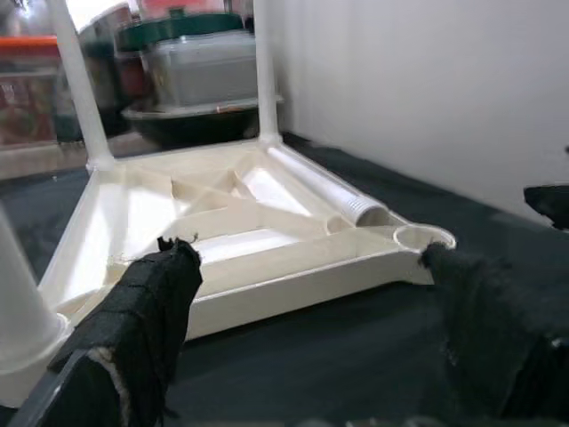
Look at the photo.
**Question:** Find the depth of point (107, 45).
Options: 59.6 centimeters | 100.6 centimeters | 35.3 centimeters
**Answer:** 100.6 centimeters

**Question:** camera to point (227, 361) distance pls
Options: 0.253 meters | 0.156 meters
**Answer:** 0.253 meters

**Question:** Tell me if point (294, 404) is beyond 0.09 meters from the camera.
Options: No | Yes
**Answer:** Yes

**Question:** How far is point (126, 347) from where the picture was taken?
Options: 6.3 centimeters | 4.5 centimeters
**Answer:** 6.3 centimeters

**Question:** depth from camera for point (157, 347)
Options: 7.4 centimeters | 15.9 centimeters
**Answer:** 7.4 centimeters

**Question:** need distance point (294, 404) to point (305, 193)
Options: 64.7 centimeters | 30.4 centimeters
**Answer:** 30.4 centimeters

